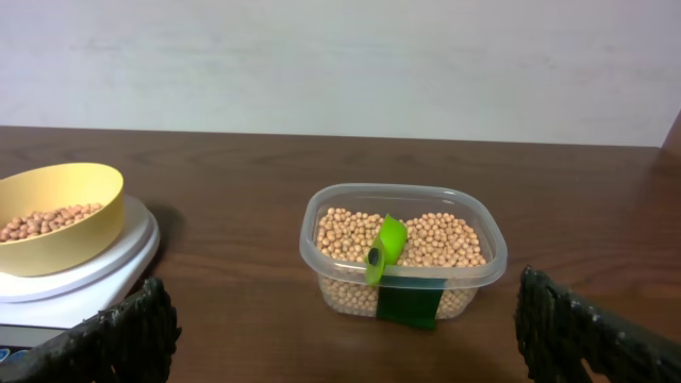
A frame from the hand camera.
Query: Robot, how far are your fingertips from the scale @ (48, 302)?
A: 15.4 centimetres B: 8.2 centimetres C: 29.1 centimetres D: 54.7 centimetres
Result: C
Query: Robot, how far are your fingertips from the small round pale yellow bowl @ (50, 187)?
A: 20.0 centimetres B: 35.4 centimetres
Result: B
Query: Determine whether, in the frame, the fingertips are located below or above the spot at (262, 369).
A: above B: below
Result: A
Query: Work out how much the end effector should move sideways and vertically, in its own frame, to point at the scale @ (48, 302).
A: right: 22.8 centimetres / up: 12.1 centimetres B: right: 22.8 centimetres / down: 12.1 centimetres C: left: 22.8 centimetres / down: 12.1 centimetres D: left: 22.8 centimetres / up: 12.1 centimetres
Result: C
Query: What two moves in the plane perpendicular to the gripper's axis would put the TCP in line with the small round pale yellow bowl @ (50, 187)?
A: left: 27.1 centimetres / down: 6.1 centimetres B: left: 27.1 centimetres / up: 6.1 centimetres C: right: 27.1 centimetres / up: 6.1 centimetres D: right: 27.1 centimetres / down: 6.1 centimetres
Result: A
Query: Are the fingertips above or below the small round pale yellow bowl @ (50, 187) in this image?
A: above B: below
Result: B
